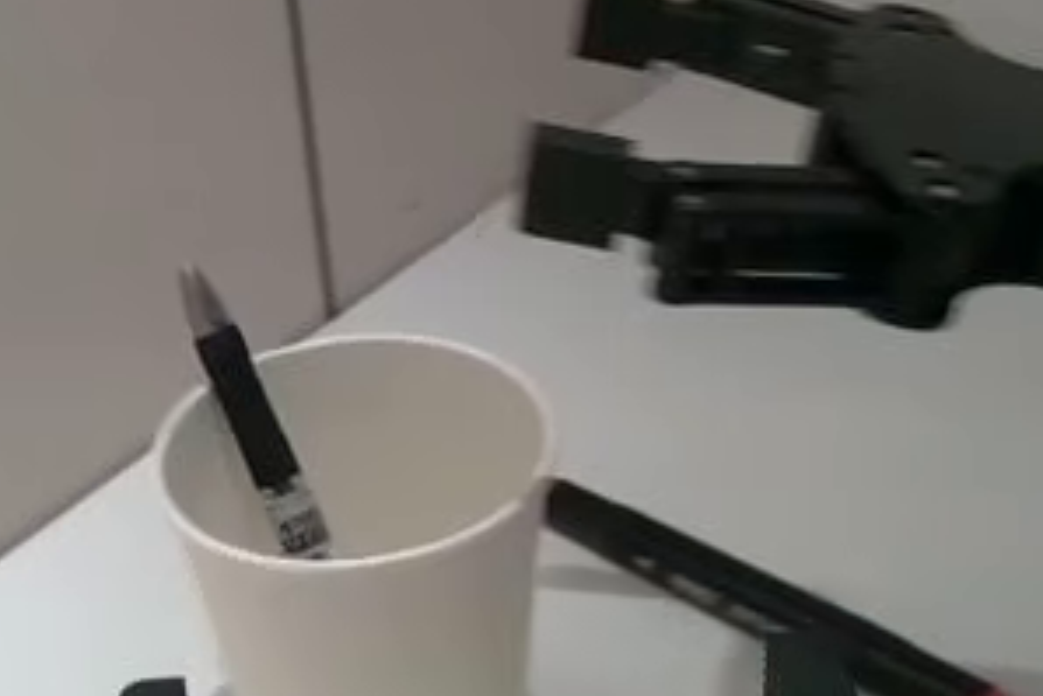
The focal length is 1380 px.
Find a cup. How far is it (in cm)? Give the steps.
Pixel: (376, 659)
Endpoints: (225, 660), (533, 555)
Span in the image = √((533 − 225)² + (660 − 555)²) = 325 px
True span ≈ 7.0 cm
Distance from the camera = focal length × true span / span in the image = 1380 × 7.0 / 325 = 29.7 cm
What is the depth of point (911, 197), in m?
0.231
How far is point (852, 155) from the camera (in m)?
0.250
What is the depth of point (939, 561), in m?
0.429
